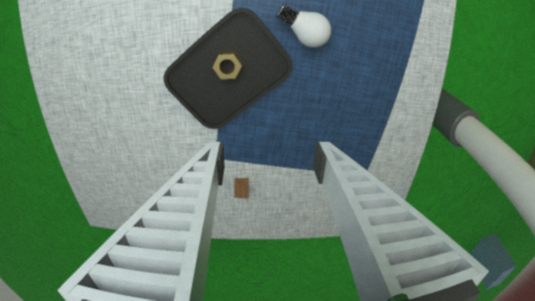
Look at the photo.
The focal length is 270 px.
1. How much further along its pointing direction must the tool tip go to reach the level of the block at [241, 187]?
11.9 inches.
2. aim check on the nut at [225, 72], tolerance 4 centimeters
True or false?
false
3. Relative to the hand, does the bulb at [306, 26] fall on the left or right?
Right, that's it.
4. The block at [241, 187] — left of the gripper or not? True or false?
true
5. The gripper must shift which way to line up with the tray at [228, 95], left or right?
Left.
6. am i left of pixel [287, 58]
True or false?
true
